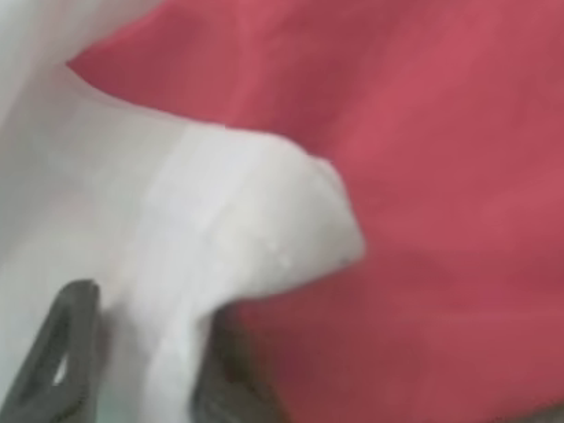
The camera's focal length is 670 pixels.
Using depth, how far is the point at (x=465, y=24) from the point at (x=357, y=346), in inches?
2.5

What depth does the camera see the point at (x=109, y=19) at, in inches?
4.5

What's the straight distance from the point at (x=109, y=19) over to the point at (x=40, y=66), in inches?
0.6

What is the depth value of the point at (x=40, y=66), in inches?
4.2

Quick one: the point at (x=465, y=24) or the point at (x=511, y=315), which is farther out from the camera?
point at (x=465, y=24)

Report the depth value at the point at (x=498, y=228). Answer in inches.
4.1

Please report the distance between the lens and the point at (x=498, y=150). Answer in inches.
4.4

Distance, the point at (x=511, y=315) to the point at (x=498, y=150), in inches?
1.1

